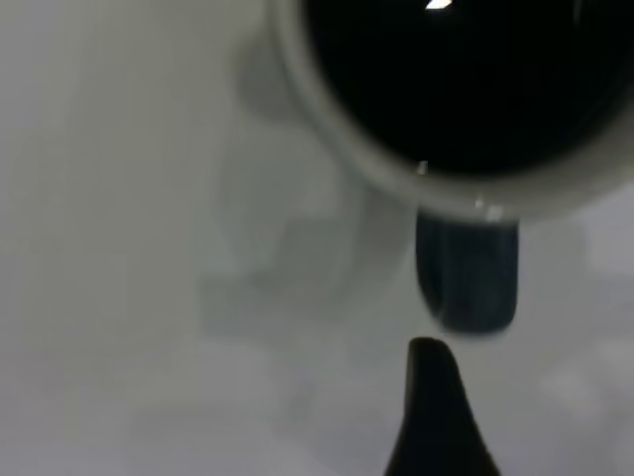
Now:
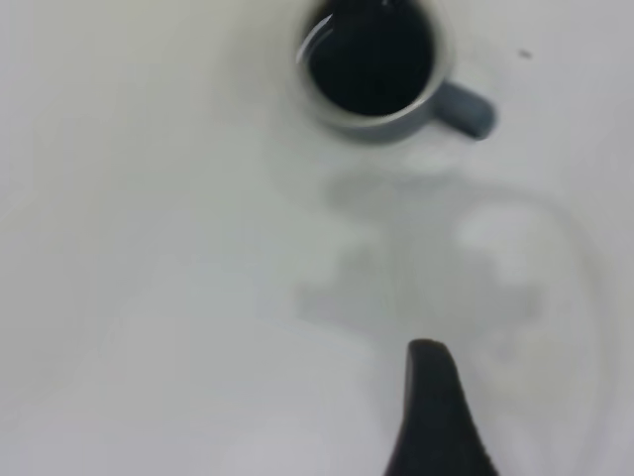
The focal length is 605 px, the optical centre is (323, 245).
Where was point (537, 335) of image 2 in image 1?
out of view
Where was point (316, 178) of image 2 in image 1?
out of view
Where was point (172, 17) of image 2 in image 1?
out of view
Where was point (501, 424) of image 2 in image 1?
out of view
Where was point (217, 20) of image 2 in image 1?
out of view
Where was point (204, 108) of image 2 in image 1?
out of view
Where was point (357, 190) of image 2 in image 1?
out of view
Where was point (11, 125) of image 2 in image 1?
out of view
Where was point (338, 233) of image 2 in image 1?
out of view
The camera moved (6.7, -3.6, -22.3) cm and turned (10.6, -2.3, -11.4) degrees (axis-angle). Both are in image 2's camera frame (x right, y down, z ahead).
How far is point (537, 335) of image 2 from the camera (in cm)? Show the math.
Match in image 1: out of view, so can't triangulate
Depth by eye ≈ 41.9 cm
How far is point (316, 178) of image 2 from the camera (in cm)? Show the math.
Match in image 1: out of view, so can't triangulate
Depth by eye ≈ 42.3 cm
